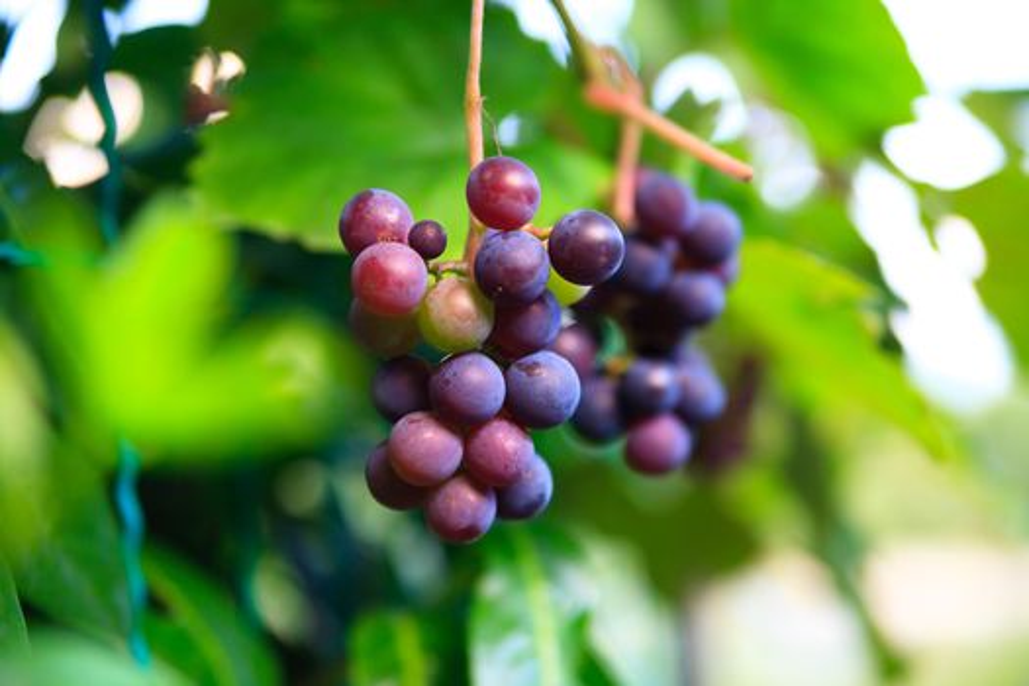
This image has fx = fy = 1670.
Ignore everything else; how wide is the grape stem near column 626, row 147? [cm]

0.7 cm

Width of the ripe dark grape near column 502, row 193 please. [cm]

1.7 cm

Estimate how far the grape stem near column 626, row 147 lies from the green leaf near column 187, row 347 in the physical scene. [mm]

164 mm

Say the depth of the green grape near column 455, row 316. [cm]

36.9 cm

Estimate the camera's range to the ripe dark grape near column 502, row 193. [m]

0.360 m

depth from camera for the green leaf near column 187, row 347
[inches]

15.1 in

